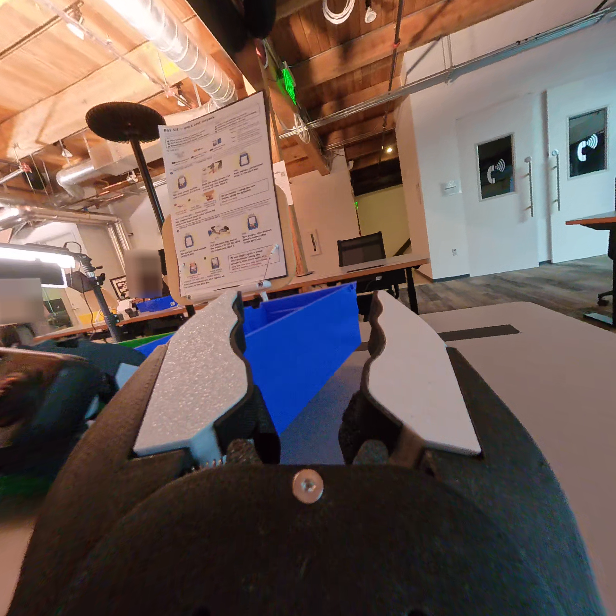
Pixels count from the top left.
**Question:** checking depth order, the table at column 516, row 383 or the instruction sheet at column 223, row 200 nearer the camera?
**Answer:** table

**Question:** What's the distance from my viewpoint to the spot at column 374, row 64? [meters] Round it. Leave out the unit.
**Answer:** 3.9

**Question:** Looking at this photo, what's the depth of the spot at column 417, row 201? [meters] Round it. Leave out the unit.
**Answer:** 4.6

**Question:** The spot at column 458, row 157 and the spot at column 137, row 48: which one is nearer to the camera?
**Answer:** spot at column 137, row 48

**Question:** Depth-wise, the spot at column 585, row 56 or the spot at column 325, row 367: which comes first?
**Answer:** spot at column 325, row 367

